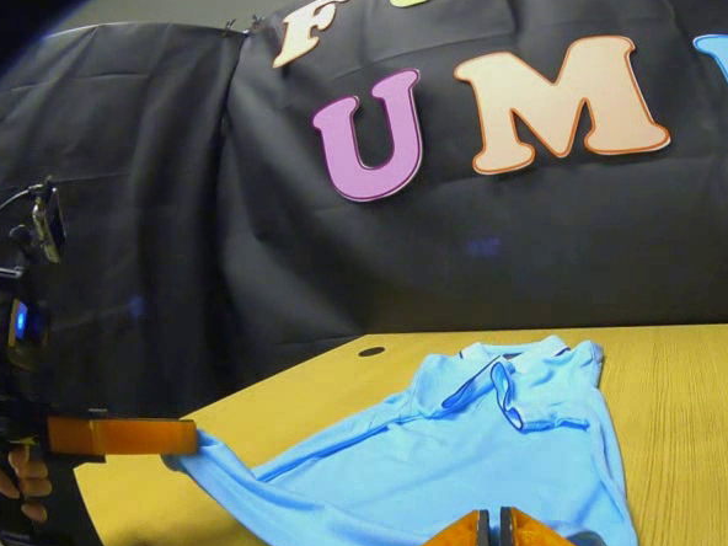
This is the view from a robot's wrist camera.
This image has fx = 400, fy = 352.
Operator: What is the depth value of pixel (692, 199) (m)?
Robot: 0.466 meters or so.
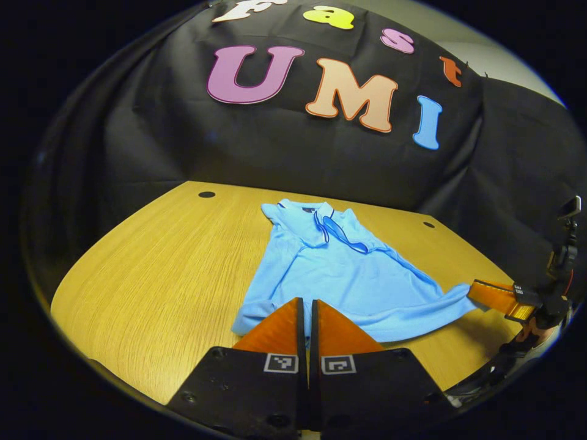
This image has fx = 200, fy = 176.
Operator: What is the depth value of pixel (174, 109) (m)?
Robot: 0.493 meters or so.
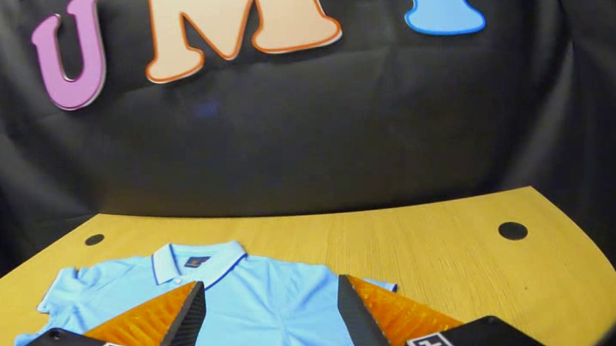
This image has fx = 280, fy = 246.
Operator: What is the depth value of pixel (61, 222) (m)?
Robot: 0.574 meters or so.
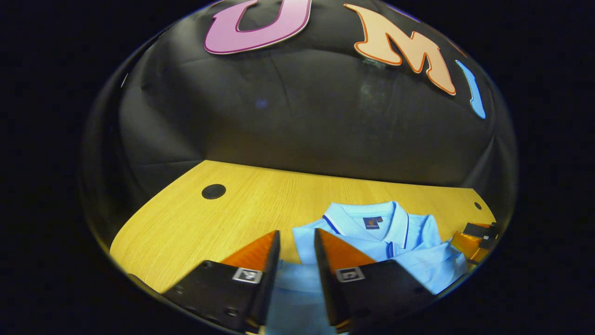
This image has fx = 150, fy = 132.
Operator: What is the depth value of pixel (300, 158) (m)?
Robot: 0.344 meters or so.
